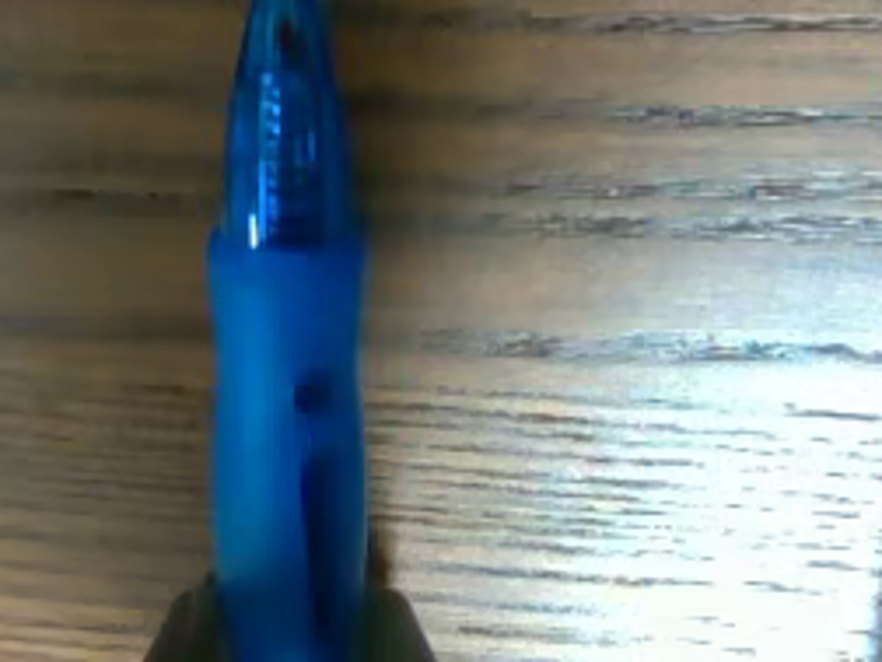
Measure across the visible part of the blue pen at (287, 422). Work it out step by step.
Physical size ≈ 1.0 cm
Edge pixels: (216, 423), (360, 421)
Size in the image = √((360 − 216)² + (423 − 421)²) = 144 px
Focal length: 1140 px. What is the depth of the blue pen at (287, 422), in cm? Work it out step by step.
Distance = focal length × physical size ÷ size in the image = 1140 × 1.0 ÷ 144 = 7.9 cm
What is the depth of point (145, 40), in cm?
8.3
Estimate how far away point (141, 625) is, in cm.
10.1
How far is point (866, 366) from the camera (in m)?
0.09
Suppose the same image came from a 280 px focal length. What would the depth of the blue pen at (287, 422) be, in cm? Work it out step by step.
Distance = focal length × physical size ÷ size in the image = 280 × 1.0 ÷ 144 = 1.9 cm
